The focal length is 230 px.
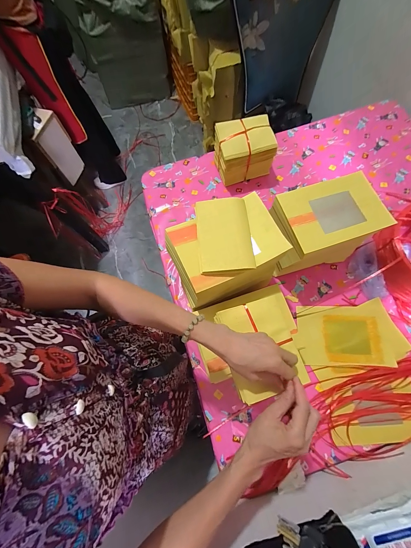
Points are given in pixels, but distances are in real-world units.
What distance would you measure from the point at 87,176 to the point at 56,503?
1855mm

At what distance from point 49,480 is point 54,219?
143.4 centimetres

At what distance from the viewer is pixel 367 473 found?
0.468 metres

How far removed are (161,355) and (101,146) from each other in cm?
166.9

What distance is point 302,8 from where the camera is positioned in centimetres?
95.2

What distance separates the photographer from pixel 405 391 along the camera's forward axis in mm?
544

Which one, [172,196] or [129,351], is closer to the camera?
[129,351]

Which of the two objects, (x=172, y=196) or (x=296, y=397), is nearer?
(x=296, y=397)

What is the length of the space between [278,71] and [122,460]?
1.533 metres

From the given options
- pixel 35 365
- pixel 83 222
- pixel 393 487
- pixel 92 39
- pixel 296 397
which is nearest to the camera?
pixel 35 365

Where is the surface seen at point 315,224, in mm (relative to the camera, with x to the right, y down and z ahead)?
(250, -111, 525)

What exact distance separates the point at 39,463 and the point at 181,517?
0.808 feet

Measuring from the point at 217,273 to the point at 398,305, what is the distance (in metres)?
0.537

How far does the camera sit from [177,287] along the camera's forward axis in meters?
0.691

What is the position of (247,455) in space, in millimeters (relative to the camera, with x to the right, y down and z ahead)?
(60, 257, 315)

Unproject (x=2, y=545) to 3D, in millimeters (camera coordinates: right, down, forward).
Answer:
(-125, 168, 139)

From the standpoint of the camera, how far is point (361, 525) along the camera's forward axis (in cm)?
36.8

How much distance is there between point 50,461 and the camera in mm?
179

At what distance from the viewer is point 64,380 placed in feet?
0.713

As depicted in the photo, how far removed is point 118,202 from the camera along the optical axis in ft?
5.617

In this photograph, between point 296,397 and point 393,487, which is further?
point 393,487

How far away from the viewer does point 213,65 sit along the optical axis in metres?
1.298

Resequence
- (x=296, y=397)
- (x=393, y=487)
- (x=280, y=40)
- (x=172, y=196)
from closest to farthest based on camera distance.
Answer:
(x=296, y=397) < (x=393, y=487) < (x=172, y=196) < (x=280, y=40)
